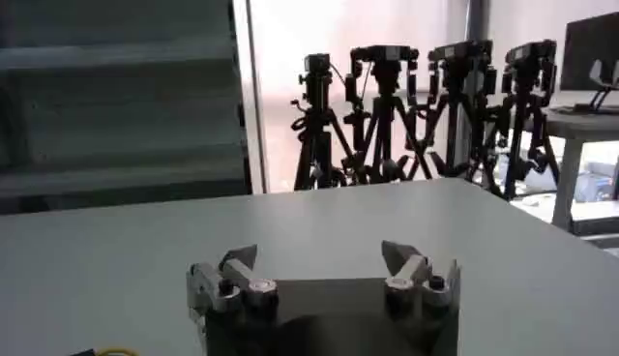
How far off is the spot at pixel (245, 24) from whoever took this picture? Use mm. Roughly 1270 millimetres
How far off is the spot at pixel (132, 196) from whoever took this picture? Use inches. Roughly 52.3 inches
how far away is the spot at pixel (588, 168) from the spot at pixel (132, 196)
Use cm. Roughly 254.2 centimetres
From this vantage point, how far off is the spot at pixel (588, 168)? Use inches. Roughly 77.1 inches
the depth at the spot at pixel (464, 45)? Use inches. Roughly 43.5 inches
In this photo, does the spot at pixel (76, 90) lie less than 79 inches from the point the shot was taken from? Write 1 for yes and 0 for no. 1
